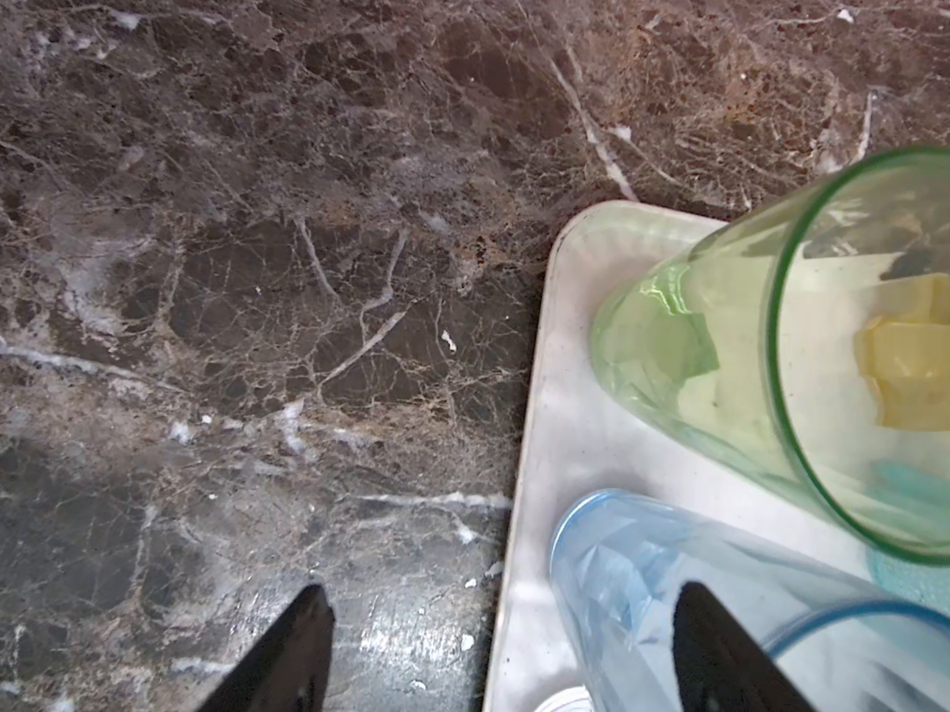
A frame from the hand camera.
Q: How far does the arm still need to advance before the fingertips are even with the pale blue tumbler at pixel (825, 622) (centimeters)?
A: 0.5 centimeters
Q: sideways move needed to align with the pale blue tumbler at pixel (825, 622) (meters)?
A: right 0.065 meters
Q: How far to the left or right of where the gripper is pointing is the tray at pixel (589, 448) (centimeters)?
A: right 4.3 centimeters
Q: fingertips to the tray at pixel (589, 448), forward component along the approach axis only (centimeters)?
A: 12.8 centimeters
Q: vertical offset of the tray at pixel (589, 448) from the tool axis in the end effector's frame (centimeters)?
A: down 7.4 centimeters
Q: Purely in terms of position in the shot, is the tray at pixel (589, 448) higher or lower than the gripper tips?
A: higher
